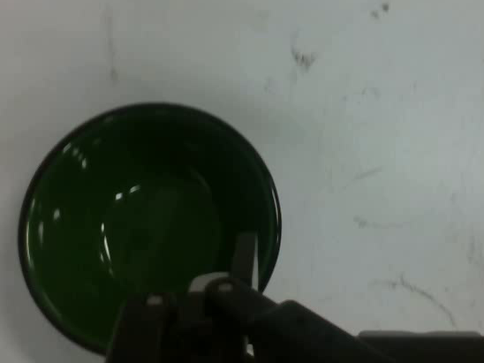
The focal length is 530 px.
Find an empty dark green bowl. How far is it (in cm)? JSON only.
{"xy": [145, 222], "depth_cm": 37.3}
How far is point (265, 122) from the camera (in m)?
0.407
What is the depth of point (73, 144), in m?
0.341
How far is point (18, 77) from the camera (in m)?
0.395
